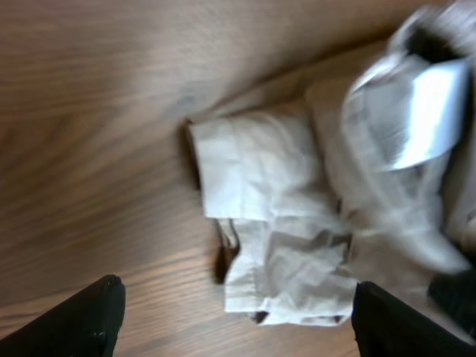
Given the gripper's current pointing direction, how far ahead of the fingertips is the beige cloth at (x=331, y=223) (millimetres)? 156 millimetres
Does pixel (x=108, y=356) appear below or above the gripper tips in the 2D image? below
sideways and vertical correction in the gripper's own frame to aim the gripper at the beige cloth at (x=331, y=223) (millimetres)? right: 76 millimetres, then down: 80 millimetres
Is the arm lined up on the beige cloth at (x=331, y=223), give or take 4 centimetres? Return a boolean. false
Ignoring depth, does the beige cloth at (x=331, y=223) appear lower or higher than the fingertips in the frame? higher
